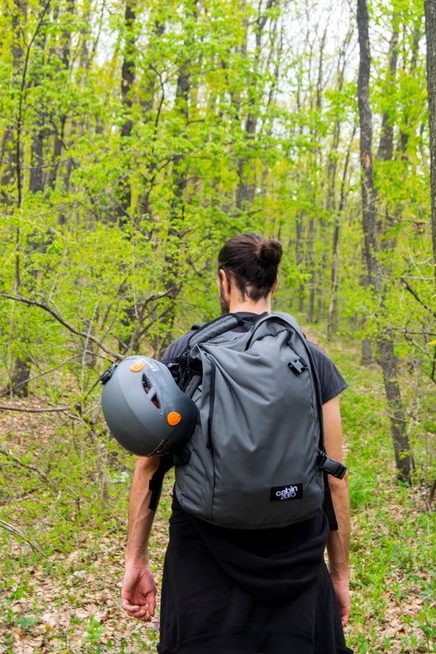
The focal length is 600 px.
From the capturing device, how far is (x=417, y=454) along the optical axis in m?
8.69

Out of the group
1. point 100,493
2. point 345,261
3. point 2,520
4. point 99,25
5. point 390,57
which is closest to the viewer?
point 2,520

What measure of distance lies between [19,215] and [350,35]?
90.5 feet

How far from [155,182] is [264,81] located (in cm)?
306

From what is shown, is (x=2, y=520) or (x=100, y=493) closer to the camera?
(x=2, y=520)

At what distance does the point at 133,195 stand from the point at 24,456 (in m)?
7.46

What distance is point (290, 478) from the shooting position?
176 cm

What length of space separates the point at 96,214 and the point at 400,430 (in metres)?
6.18

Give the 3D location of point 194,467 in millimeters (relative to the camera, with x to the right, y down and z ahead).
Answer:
(-72, 428, 1826)

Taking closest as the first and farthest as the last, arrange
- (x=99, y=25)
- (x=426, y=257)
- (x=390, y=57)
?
(x=426, y=257)
(x=99, y=25)
(x=390, y=57)

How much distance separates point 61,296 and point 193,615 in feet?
20.4

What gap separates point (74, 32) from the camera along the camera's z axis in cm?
1059

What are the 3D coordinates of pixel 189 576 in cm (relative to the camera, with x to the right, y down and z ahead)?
(-9, 79, 189)

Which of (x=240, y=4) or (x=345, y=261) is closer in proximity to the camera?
(x=240, y=4)

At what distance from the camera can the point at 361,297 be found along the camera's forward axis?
933cm

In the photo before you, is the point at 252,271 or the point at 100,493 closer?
the point at 252,271

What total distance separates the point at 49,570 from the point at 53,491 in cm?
128

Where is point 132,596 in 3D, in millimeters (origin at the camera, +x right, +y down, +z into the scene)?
(-315, 988, 2193)

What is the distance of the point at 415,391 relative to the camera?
8.62 m

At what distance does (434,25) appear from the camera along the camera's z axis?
13.7 ft

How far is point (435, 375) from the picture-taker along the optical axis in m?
8.23

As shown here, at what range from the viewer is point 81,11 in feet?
41.8

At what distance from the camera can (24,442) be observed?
8414mm
